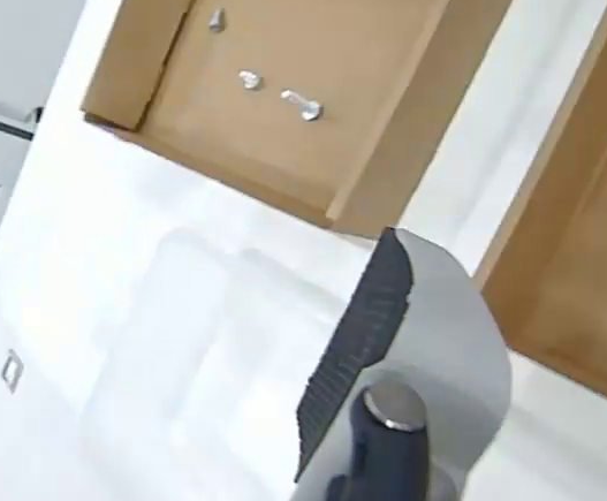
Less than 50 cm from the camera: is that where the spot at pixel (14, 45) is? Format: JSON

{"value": false}

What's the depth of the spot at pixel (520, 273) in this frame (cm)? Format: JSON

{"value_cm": 33.3}

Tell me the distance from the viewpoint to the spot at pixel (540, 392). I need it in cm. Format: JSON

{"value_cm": 35.0}

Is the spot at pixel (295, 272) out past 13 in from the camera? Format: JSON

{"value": true}

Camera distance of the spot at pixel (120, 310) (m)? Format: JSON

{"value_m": 0.549}

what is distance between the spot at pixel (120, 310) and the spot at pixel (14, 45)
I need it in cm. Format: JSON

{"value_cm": 67.2}

